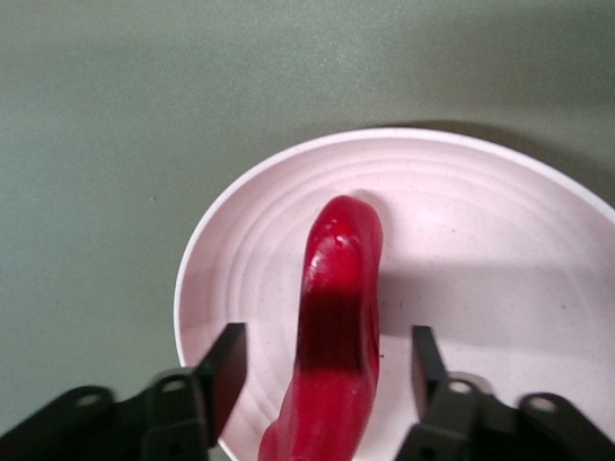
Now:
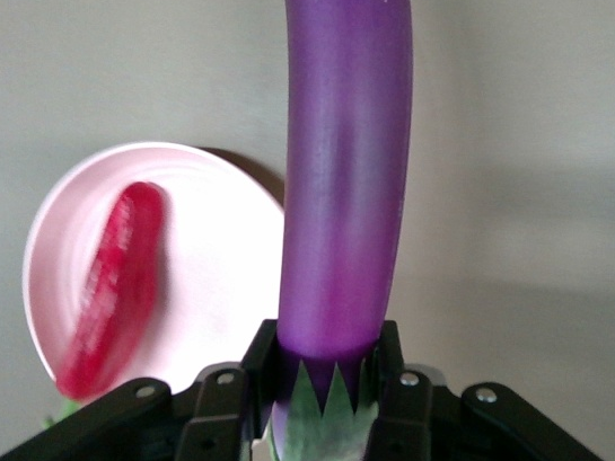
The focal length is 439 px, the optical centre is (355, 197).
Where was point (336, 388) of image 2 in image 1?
out of view
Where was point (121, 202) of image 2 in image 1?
[321, 236]
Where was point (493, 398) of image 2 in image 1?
on the gripper
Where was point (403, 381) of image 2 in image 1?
on the gripper
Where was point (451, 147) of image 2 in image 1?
out of view
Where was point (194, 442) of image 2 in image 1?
on the gripper
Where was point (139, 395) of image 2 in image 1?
on the gripper
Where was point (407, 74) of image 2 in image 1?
out of view
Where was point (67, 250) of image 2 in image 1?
[224, 293]
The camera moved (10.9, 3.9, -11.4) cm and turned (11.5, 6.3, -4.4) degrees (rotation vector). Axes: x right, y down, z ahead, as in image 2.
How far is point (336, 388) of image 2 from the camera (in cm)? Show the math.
Match in image 1: out of view, so can't triangulate
Estimated depth: about 12.9 cm
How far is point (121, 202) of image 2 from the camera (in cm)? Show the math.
Match in image 1: (321, 236)
Lens distortion: small
Corrected for the turn = (321, 236) rotated by (-11.5, -6.3, 4.4) degrees = (263, 324)
Disparity in x = 263 - 121 = 142 px
Pixels from centre = 263 - 355 = -92 px
Depth = (focal length * move right - pixels from centre * move ahead) / disparity = (439 * 10.9 - (-92) * (-11.4)) / 142 = (4785.1 - 1048.8) / 142 = 3736.3 / 142 = 26.3 cm
